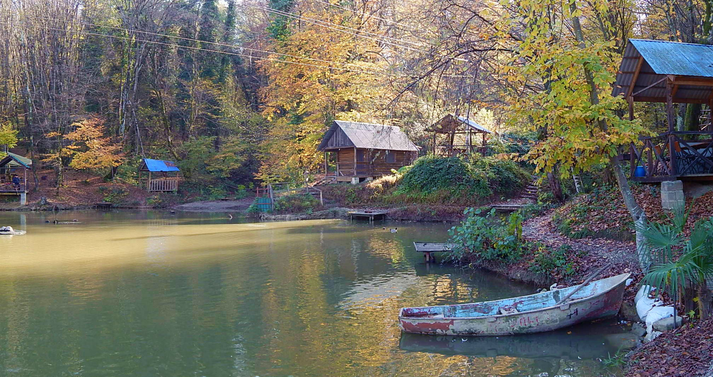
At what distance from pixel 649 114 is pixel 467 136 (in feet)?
47.1

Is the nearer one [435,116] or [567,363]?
[567,363]

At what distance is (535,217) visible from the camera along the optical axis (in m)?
20.8

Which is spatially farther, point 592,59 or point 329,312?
point 329,312

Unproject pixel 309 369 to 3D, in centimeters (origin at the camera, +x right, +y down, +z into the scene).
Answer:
(-73, 281, 820)

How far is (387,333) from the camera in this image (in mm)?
9898

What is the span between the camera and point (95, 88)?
47219mm

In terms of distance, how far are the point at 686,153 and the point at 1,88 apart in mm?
51031

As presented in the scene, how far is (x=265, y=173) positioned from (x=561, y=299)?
33.1m

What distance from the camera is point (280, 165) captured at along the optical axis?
135ft

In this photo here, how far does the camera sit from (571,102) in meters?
9.94

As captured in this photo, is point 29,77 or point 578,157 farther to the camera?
point 29,77

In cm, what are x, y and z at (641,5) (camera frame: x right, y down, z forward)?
(1086, -700, 2016)

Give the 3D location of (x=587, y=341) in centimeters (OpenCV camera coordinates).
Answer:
(398, 264, 912)

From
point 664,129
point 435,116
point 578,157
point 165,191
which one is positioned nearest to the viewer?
point 578,157

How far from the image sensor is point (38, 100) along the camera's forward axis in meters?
44.8

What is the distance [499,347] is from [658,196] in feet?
26.7

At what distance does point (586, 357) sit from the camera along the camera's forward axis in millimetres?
8477

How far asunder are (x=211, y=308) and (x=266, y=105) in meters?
35.8

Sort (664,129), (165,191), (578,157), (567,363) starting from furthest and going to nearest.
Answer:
(165,191), (664,129), (578,157), (567,363)

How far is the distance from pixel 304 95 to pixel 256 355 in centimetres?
3403

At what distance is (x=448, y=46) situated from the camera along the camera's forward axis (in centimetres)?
1530

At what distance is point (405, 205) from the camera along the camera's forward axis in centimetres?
3212
